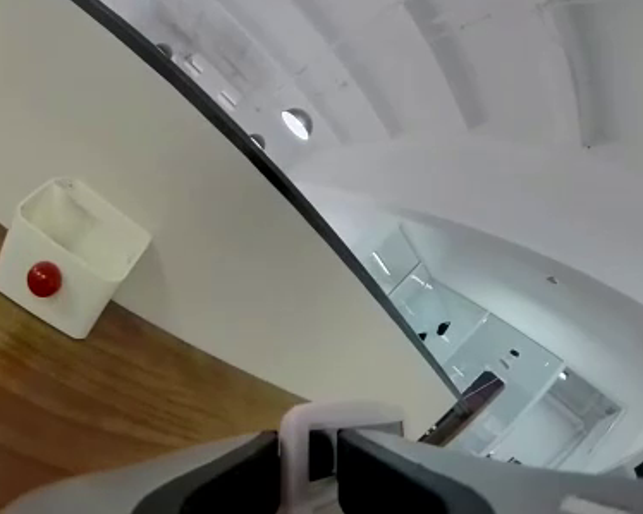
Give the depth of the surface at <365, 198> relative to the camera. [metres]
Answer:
~3.86 m
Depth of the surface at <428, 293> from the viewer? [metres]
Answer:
~4.34 m
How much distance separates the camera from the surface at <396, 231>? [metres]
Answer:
~4.01 m
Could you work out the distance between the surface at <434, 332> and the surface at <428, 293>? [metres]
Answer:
~0.74 m
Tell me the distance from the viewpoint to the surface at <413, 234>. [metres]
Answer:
~4.12 m
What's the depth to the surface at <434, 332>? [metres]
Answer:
~3.91 m
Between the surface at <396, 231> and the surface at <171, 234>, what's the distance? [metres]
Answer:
~3.97 m
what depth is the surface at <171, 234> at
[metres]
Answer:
~0.30 m
